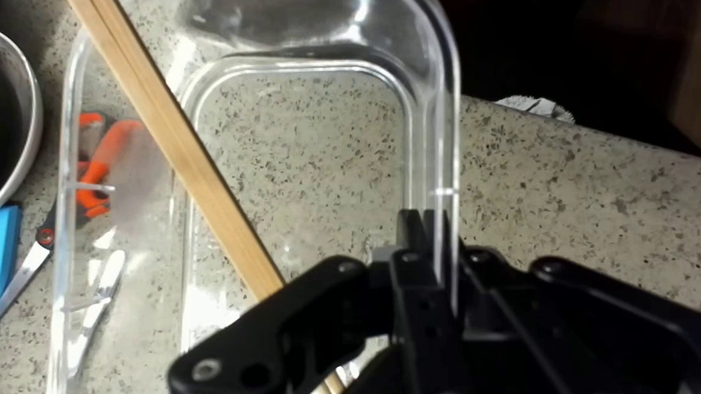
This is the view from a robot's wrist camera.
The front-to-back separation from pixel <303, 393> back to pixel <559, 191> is 18 cm.
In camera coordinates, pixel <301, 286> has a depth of 11 cm.
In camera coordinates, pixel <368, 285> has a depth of 12 cm.
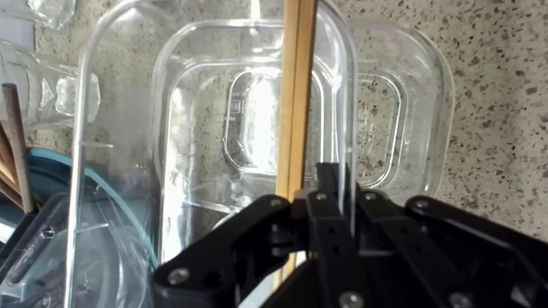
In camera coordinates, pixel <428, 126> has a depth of 24 cm.
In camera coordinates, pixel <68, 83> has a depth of 32 cm.
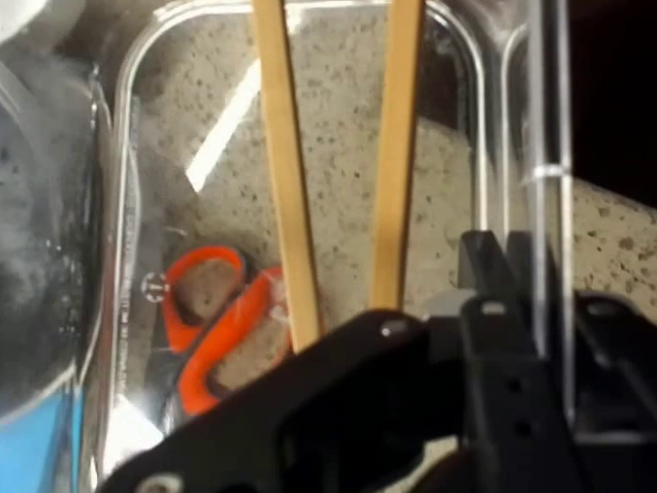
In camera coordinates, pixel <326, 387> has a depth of 11 cm.
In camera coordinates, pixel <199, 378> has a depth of 31 cm.
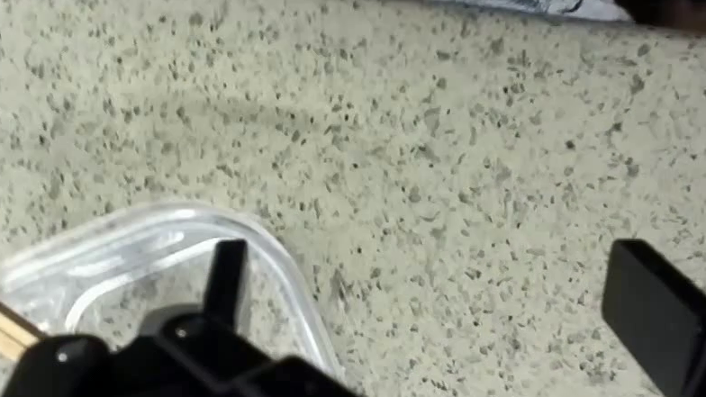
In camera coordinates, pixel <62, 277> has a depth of 27 cm.
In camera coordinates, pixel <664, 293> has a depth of 14 cm.
